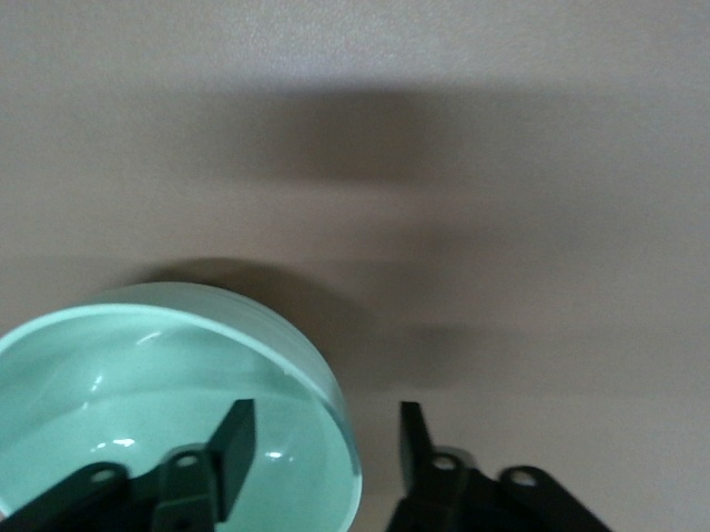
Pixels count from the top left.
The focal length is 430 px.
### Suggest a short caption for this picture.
Gripper reaching for a mint-green bowl

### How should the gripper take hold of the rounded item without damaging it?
Close the fingers gently on either side of its rim and avoid squeezing hard, in case it is brittle.

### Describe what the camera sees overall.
A shiny, pale green bowl sits at the lower left on a plain, light greyish surface. Two black gripper fingers come in from the bottom edge, one over the bowl and the other to its right. Soft, dark shadows fall across the surface above and beside the bowl.

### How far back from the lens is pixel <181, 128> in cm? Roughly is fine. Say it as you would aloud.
fifteen centimetres

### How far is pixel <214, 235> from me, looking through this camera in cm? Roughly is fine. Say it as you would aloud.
seventeen centimetres

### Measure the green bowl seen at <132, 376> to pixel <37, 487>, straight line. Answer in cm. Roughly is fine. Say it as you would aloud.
five centimetres

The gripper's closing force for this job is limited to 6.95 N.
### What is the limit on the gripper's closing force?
The closing force is limited to 6.95 N.

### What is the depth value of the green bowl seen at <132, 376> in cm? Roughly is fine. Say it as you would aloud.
seventeen centimetres

